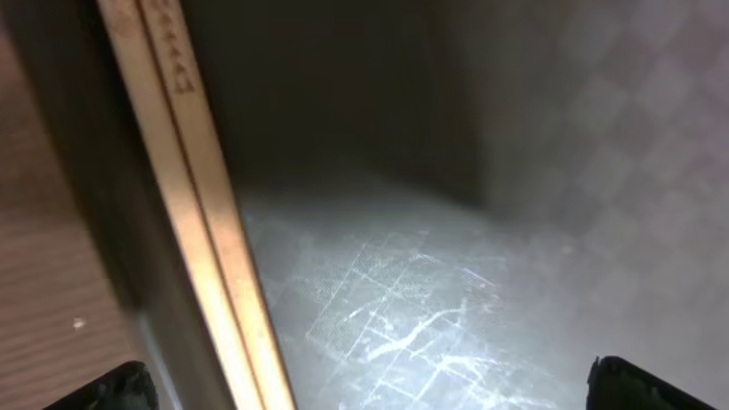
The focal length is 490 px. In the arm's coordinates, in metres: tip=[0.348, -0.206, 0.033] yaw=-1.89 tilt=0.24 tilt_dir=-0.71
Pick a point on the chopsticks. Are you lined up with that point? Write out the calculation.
Chopsticks: pixel (190, 181)
Going straight down, the gripper lands at: (351, 303)
Error right in the picture ≈ -0.040 m
Error up in the picture ≈ 0.034 m
Picture right, in the arm's axes = (cos(yaw), sin(yaw)) = (cos(-1.89), sin(-1.89)) = (-0.314, -0.949)
Picture up, in the arm's axes = (-sin(yaw), cos(yaw)) = (0.949, -0.314)
Move = error right × picture right + error up × picture up = -0.040 × (-0.314, -0.949) + 0.034 × (0.949, -0.314) = (0.045, 0.027) m
New position = tip + move = (0.348, -0.206) + (0.045, 0.027) = (0.393, -0.179) m
Distance to move = √(0.045² + 0.027²) = 0.052 m
Lined up (within 0.02 m)? 0.052 ≥ 0.02, so no
